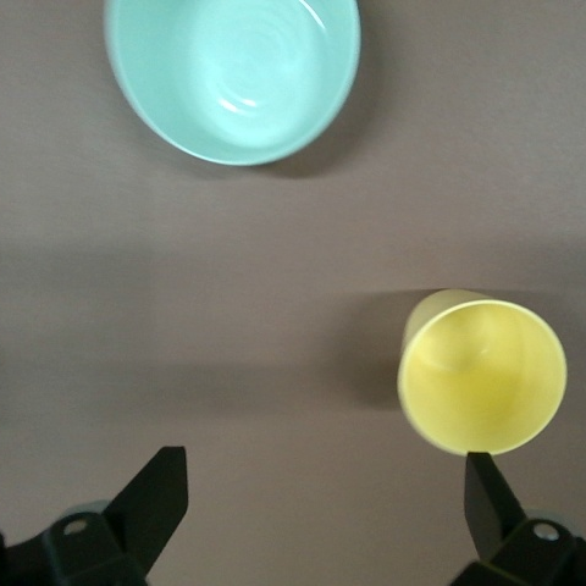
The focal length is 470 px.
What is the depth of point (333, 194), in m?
0.281
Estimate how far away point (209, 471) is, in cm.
31.8
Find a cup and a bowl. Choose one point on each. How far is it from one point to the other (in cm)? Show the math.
Cup: pixel (484, 375), depth: about 28.2 cm
Bowl: pixel (235, 73), depth: about 26.6 cm
Offset across the image: about 22.6 cm
Depth offset = 28.2 - 26.6 = 1.6 cm
Straight-line distance = sqrt(offset across the image^2 + depth offset^2) = sqrt(22.6^2 + 1.6^2) = 22.7 cm
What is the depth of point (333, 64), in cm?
25.3
